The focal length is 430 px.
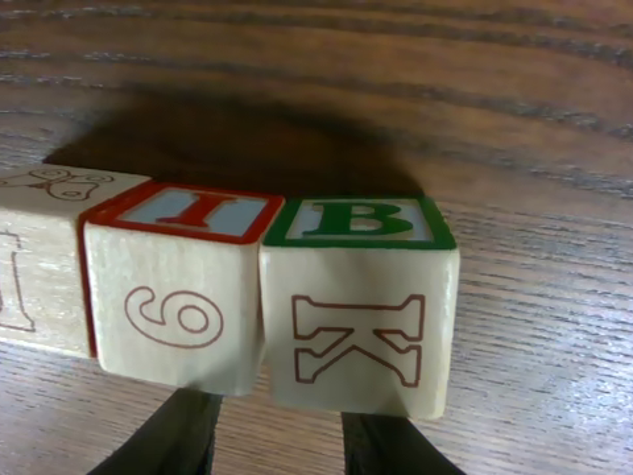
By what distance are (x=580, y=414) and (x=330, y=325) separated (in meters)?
0.076

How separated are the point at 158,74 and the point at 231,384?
0.064m

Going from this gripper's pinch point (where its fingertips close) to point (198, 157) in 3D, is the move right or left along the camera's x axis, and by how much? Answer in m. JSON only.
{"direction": "left", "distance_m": 0.017}

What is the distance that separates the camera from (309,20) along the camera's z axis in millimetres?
81

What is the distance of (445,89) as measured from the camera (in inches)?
3.28

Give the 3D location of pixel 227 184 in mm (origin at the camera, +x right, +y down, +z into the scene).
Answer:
(-20, -12, 94)

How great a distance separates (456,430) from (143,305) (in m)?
0.085

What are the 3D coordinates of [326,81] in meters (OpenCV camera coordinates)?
(0.002, -0.031, 0.085)

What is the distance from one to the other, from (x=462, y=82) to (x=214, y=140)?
5.1cm

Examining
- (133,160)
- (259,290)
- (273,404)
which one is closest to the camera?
(259,290)

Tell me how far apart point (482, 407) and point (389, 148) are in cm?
6.7

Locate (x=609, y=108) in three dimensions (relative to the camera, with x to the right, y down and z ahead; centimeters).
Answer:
(5.3, -2.3, 8.2)

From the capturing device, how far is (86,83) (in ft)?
0.292

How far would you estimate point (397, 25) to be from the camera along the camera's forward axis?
0.263ft

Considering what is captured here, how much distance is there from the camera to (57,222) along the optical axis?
6.7 cm

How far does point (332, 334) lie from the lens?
69mm

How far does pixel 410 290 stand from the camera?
0.214ft

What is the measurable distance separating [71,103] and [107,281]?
0.047 m

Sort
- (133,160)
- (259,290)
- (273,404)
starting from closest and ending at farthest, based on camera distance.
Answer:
(259,290)
(133,160)
(273,404)

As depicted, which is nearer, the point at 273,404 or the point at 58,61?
the point at 58,61

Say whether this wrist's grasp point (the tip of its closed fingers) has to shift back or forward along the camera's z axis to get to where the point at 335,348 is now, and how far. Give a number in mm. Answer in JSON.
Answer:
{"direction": "back", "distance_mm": 25}

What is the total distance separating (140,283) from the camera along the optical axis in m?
0.069

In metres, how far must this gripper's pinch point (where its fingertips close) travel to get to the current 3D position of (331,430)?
0.031

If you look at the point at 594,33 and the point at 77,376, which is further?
the point at 77,376

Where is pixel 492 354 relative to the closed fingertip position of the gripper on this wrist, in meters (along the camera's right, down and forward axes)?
(0.049, -0.008, 0.008)

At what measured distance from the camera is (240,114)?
0.088m
